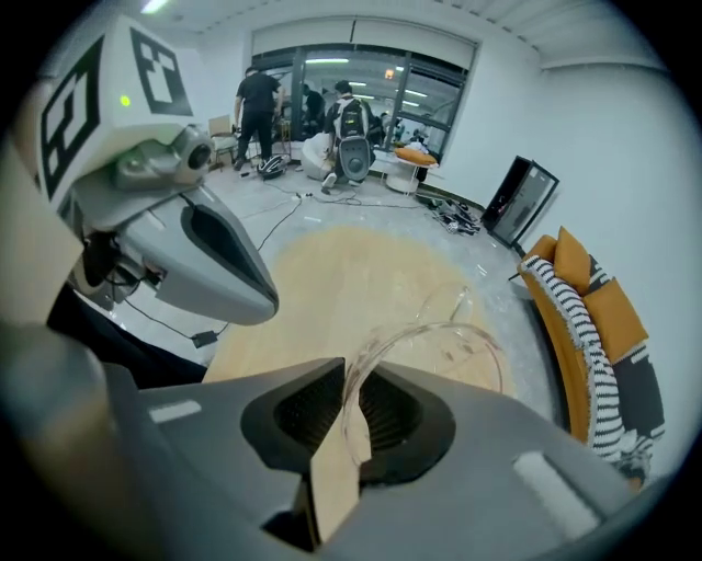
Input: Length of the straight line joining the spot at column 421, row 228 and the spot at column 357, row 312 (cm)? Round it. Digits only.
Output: 141
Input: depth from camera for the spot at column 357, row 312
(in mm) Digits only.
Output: 286
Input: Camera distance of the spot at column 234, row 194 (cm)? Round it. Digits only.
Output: 148
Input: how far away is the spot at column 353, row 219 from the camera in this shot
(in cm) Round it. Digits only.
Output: 137
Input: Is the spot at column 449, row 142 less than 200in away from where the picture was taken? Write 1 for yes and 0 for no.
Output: 1
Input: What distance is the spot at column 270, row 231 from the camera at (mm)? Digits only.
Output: 1129
